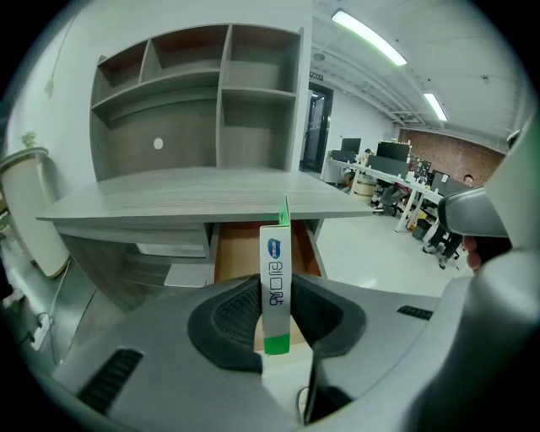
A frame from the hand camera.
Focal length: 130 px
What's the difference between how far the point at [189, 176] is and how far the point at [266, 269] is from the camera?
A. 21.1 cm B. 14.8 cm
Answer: A. 21.1 cm
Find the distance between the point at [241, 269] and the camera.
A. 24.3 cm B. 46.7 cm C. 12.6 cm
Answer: A. 24.3 cm
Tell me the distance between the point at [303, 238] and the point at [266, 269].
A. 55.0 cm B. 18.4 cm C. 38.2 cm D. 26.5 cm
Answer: B. 18.4 cm
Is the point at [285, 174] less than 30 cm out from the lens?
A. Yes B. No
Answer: B. No
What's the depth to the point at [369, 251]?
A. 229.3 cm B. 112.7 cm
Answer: B. 112.7 cm
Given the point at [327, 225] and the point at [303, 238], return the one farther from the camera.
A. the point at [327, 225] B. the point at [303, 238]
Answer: A. the point at [327, 225]
